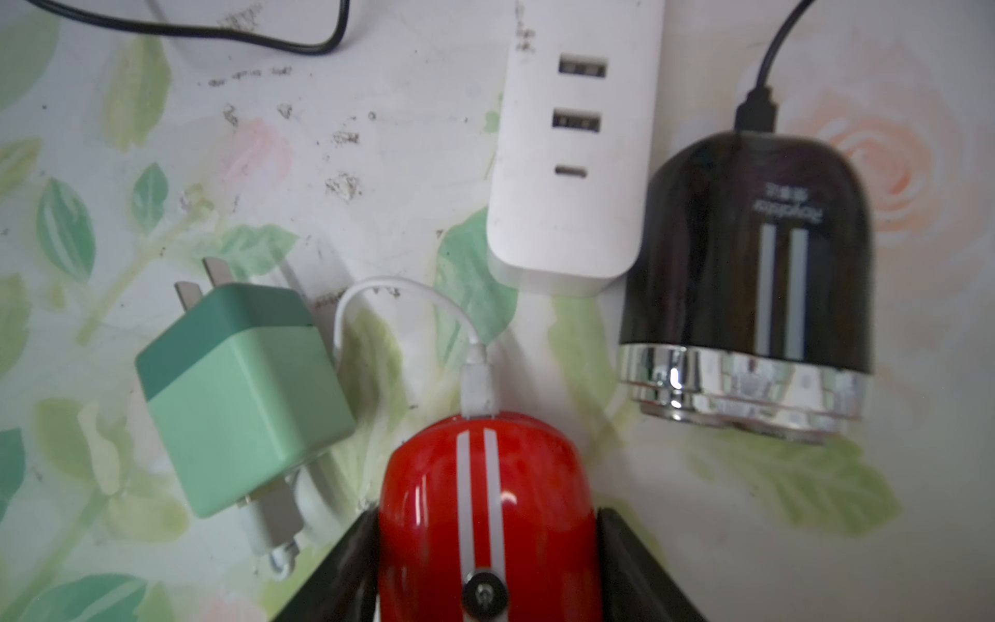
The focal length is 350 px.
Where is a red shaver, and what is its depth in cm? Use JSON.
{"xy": [485, 468], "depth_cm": 7.6}
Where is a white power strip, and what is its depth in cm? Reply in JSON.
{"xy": [576, 215], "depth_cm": 9.1}
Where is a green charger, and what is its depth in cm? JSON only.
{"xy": [242, 398], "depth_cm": 9.1}
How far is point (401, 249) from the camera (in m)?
0.12
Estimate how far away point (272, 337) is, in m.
0.10
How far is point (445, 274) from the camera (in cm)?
11.5
